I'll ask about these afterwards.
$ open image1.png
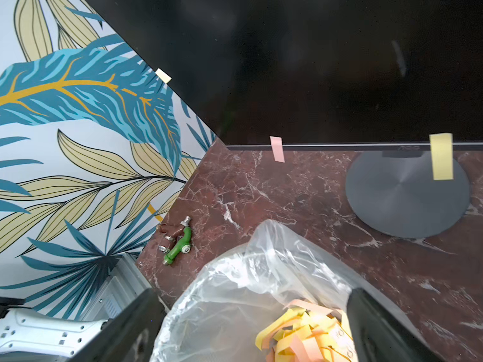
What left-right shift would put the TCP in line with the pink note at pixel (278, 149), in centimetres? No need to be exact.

right by 4 cm

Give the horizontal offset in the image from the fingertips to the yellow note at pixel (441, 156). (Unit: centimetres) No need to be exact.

right by 24 cm

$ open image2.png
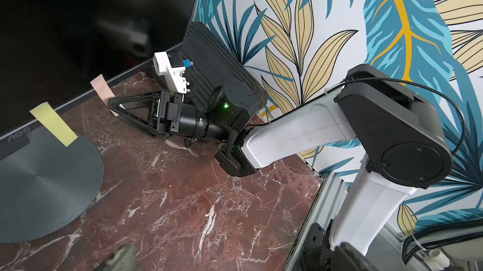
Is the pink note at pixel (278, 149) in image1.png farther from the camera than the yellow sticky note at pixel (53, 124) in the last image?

yes

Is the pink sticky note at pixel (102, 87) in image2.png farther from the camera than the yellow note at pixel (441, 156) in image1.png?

yes

